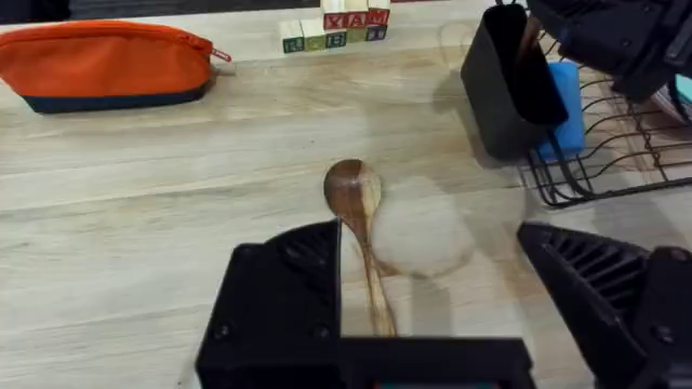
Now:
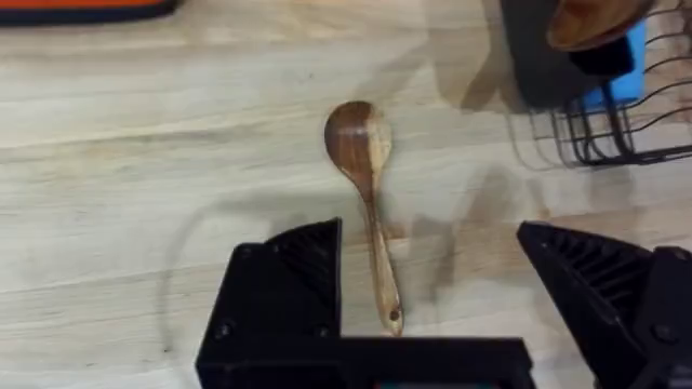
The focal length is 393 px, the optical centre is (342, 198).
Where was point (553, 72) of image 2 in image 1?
[505, 127]
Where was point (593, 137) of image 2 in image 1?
[555, 184]
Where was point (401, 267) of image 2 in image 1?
[395, 302]
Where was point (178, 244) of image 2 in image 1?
[196, 284]
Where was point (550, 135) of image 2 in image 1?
[518, 184]
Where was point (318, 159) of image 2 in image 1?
[318, 208]
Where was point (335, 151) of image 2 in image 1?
[333, 201]
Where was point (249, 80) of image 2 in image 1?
[260, 147]
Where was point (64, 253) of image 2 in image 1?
[96, 293]
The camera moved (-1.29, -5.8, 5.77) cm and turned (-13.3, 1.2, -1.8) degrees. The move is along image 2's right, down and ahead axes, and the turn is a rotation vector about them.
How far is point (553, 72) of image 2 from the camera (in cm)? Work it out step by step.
In image 1: (505, 127)
Lens distortion: small
Without the rotation = (505, 127) rotated by (13.3, -1.2, 1.8) degrees = (510, 33)
Disparity in x = 510 - 553 = -43 px
Pixels from centre = 510 - 342 = 168 px
Depth = (focal length * move right - pixels from centre * move ahead) / disparity = (393 * (-1.29) - 168 * 5.77) / (-43) = (-506.97 - 969.36) / (-43) = -1476.33 / (-43) = 34.3 cm
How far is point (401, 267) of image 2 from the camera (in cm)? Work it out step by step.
In image 1: (395, 302)
Lens distortion: small
Without the rotation = (395, 302) rotated by (13.3, -1.2, 1.8) degrees = (383, 210)
Disparity in y = 210 - 267 = -57 px
Pixels from centre = 210 - 198 = 12 px
Depth = (focal length * move down - pixels from centre * move ahead) / disparity = (393 * (-5.8) - 12 * 5.77) / (-57) = (-2279.4 - 69.24) / (-57) = -2348.64 / (-57) = 41.2 cm
